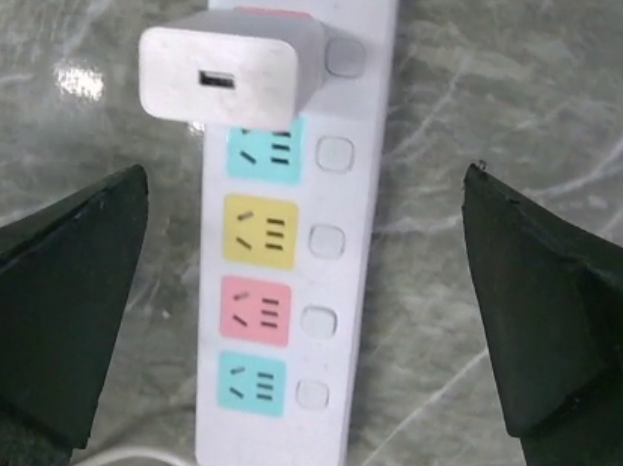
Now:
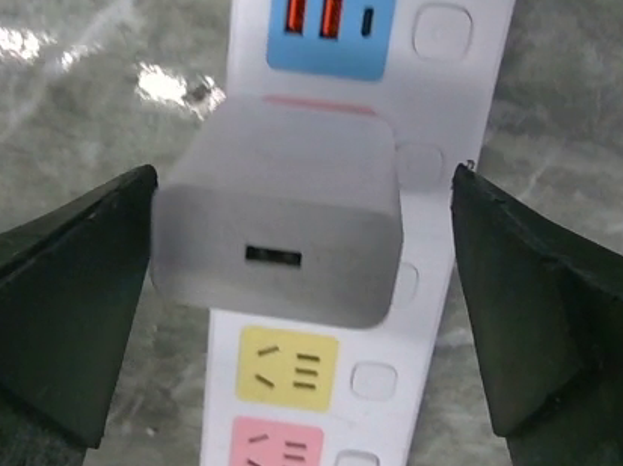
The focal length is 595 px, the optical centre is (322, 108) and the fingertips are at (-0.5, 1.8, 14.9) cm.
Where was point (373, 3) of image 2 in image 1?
out of view
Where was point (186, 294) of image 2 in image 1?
[163, 111]
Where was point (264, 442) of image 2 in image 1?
[246, 299]
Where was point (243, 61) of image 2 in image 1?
out of view
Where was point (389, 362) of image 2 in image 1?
[338, 225]
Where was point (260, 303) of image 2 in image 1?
[211, 116]
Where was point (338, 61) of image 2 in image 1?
out of view
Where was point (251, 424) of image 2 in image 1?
[235, 282]
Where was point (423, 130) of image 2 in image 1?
[346, 28]
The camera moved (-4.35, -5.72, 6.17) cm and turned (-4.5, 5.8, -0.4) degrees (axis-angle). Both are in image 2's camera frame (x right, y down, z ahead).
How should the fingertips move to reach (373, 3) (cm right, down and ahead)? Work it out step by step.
Same point in image 1: out of view, so can't triangulate
Depth ≈ 16.3 cm
Right of the camera = (x - centre x) × depth / focal length = (373 - 322) × 16.3 / 595 = 1.4 cm
Down from the camera = (y - centre y) × depth / focal length = (3 - 108) × 16.3 / 595 = -2.9 cm
Offset = (right, down, depth) - fingertips = (1.4, -2.9, 16.3) - (-0.5, 1.8, 14.9) = (1.9, -4.7, 1.4) cm
Between the fingers? no
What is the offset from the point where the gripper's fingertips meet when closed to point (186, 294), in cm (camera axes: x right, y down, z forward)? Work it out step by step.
Same point in image 1: (163, 111)
Lens distortion: small
Without the rotation = (163, 111) rotated by (4.5, -5.8, 0.4) degrees = (96, 62)
Disparity in y = 62 - 294 = -232 px
Pixels from centre = 62 - 108 = -46 px
Depth = (focal length × move down - pixels from centre × move ahead) / disparity = (595 × (-5.72) - (-46) × 6.17) / (-232) = (-3403.4 - (-283.82)) / (-232) = -3119.58 / (-232) = 13.4 cm
Right of the camera = (x - centre x) × depth / focal length = (186 - 322) × 13.4 / 595 = -3.1 cm
Down from the camera = (y - centre y) × depth / focal length = (294 - 108) × 13.4 / 595 = 4.2 cm
Offset = (right, down, depth) - fingertips = (-3.1, 4.2, 13.4) - (-0.5, 1.8, 14.9) = (-2.6, 2.4, -1.5) cm
Between the fingers? maybe
